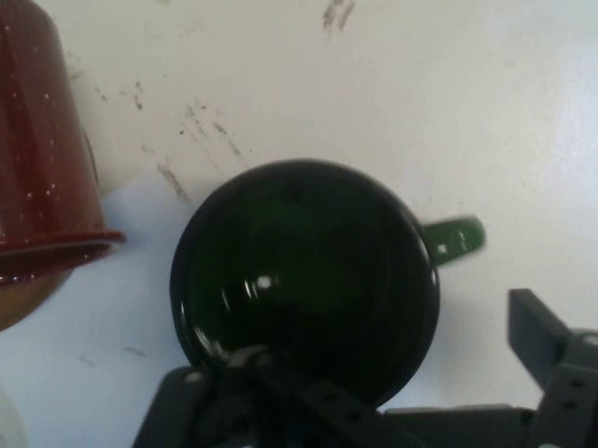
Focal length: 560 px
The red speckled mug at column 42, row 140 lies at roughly 184 millimetres from the camera.
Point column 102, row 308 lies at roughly 280 millimetres from the camera.
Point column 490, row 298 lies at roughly 262 millimetres from the camera.
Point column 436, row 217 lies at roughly 263 millimetres from the camera.
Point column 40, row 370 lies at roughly 284 millimetres from the camera.
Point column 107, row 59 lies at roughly 276 millimetres from the camera.
